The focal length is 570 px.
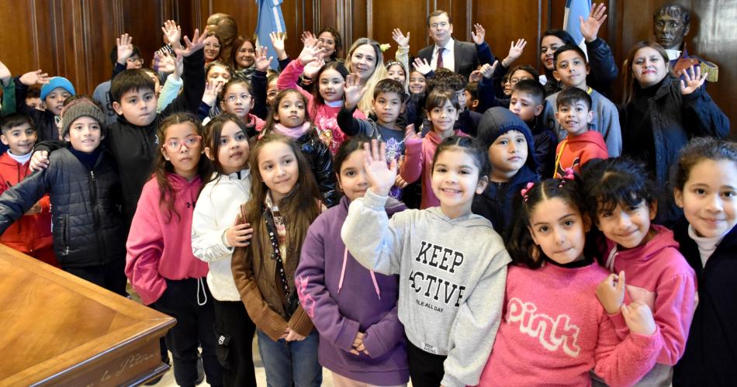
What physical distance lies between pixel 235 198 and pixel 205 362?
2.30 ft

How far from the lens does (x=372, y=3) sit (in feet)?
17.0

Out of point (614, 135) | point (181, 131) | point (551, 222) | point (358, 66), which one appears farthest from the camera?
point (358, 66)

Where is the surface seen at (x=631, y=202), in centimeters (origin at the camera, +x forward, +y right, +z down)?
(145, 67, 2)

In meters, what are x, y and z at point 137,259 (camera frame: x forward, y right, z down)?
(2.12, -0.86, 0.25)

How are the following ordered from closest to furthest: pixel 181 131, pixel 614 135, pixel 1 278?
pixel 1 278
pixel 181 131
pixel 614 135

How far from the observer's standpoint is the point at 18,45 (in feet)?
15.8

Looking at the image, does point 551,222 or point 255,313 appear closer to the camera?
point 551,222

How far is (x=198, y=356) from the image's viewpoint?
8.96 ft

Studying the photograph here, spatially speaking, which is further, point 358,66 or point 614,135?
point 358,66

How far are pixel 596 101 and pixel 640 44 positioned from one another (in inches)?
13.1

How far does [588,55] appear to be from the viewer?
312 centimetres

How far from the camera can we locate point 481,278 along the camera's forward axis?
1.56 m

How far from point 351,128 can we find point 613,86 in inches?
93.1

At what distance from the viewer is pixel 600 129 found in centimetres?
278

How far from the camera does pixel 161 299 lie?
7.22 feet

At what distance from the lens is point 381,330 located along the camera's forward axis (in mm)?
1692

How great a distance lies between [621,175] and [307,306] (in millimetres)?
972

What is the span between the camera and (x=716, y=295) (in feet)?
4.62

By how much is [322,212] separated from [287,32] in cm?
399

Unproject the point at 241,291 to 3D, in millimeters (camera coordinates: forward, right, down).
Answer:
(1915, -426, 331)

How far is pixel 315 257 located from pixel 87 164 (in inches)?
52.7
